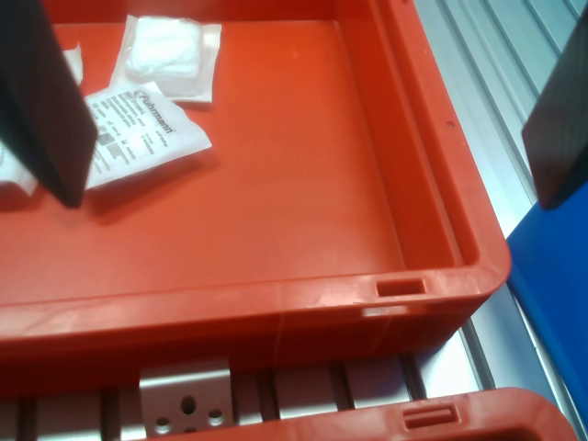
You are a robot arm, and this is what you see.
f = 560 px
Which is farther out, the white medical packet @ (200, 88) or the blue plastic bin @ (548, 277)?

the white medical packet

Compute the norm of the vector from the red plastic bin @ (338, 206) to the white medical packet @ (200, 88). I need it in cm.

around 12.9 cm

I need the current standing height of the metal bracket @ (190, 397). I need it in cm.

around 3.9 cm

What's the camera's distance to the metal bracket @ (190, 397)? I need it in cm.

around 26.0 cm

